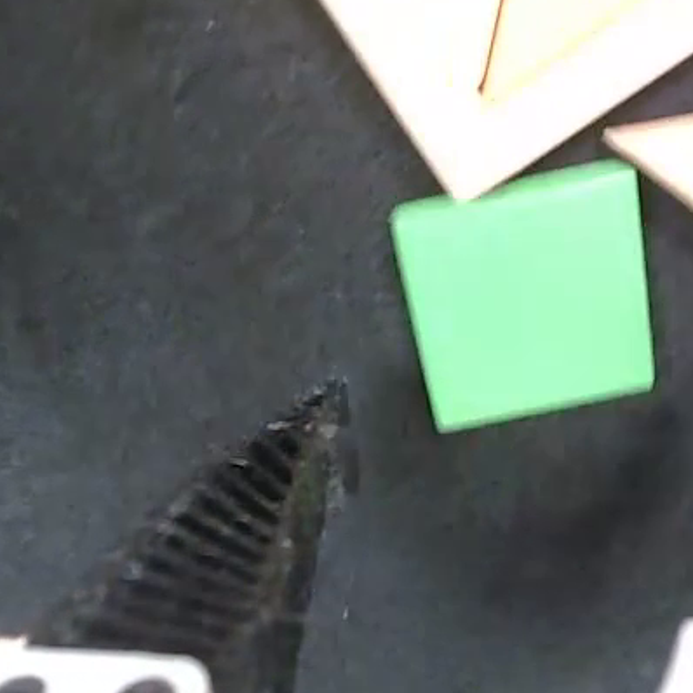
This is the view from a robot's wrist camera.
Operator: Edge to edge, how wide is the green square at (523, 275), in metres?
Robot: I'd estimate 0.038 metres.
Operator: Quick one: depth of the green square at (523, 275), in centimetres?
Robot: I'd estimate 12.4 centimetres.
